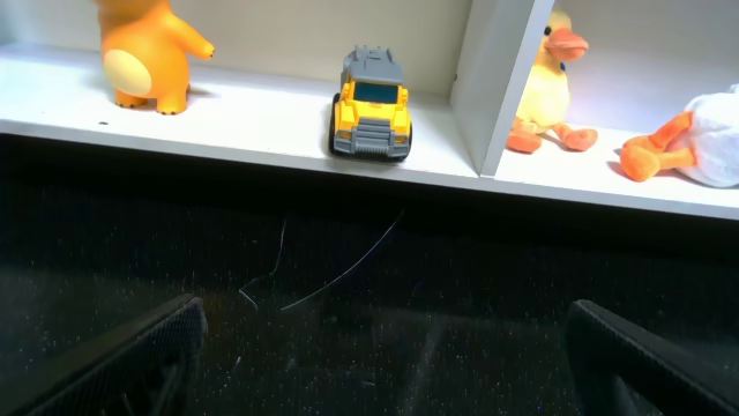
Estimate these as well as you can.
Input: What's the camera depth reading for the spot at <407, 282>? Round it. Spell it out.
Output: Thirteen inches.
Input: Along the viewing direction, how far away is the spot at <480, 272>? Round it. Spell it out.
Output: Thirteen inches.
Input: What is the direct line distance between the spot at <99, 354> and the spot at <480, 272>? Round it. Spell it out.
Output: Twelve inches.
